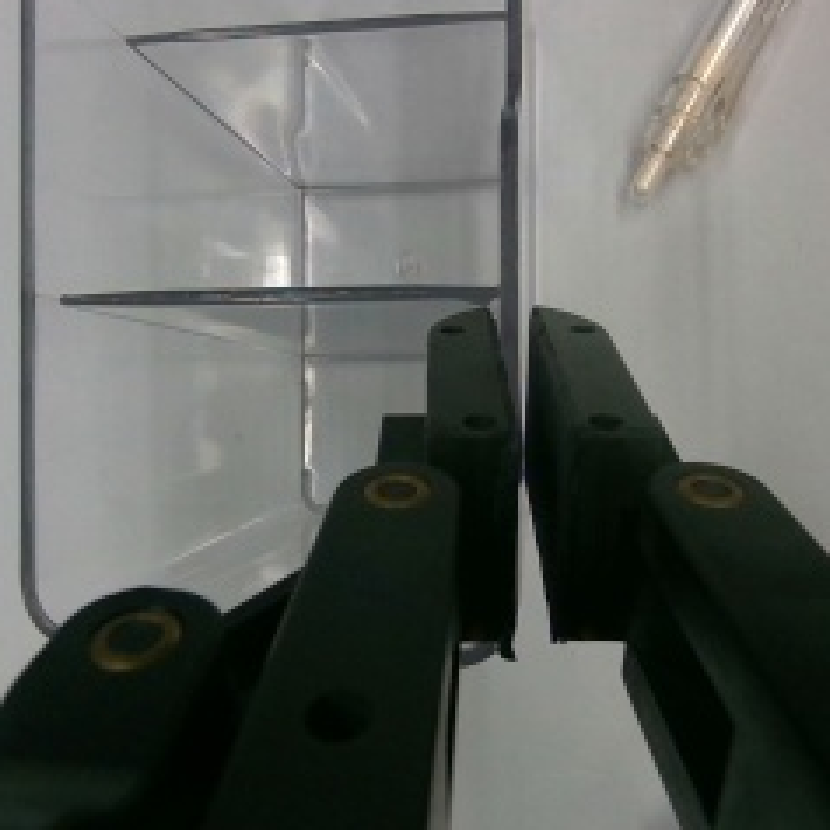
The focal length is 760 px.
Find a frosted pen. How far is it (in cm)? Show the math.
Location: (698, 103)
Endpoints: (677, 76), (733, 105)
Size in pixels = sqrt((733 - 677)^2 + (105 - 76)^2) = 63 px
Actual size: about 1.5 cm
Depth = focal length * actual size / size in pixels = 760 * 1.5 / 63 = 18.1 cm
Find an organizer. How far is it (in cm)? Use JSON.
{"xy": [271, 131], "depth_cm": 19.7}
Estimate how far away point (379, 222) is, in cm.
19.3
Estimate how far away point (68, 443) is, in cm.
20.7
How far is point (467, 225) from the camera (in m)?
0.19
